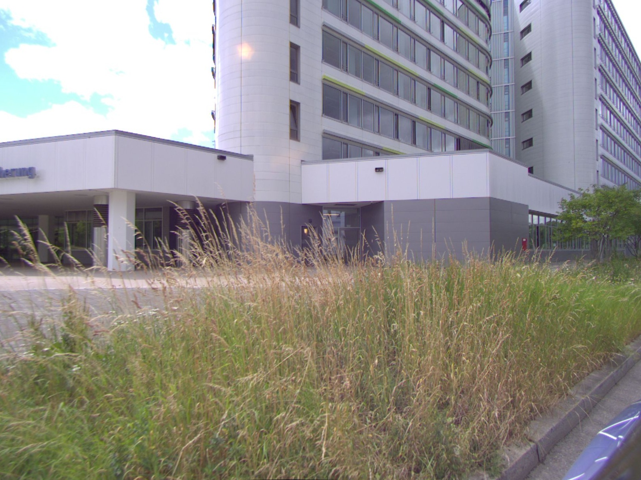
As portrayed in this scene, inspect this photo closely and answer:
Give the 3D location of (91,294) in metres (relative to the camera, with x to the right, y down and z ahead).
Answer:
(-5.21, 1.19, 8.72)

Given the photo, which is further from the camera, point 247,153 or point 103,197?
point 247,153

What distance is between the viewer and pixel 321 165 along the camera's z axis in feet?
75.1

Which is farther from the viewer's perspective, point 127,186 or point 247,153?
point 247,153

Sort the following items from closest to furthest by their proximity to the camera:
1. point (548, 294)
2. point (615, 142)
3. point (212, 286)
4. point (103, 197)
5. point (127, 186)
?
point (548, 294) → point (212, 286) → point (127, 186) → point (103, 197) → point (615, 142)

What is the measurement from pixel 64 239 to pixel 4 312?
2294 centimetres

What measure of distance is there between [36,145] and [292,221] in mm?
12956

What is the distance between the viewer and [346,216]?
94.4ft

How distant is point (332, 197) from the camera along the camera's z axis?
22.7 m

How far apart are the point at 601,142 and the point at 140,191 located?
48.4 metres

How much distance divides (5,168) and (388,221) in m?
19.2

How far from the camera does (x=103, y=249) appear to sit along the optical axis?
732 inches

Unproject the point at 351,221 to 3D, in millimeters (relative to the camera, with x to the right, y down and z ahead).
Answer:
(2111, -1266, 27734)

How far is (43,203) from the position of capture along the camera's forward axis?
2235cm

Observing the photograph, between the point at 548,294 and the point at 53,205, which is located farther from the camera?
the point at 53,205

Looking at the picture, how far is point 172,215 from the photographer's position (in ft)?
79.2

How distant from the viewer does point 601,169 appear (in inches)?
1788

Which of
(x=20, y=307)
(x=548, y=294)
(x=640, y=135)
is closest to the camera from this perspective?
(x=548, y=294)

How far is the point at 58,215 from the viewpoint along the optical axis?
30491mm

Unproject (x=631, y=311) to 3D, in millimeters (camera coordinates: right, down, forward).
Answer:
(4410, 974, 6010)

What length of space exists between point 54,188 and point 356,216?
681 inches

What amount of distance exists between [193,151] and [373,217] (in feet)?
35.2

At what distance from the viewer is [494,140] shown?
51789mm
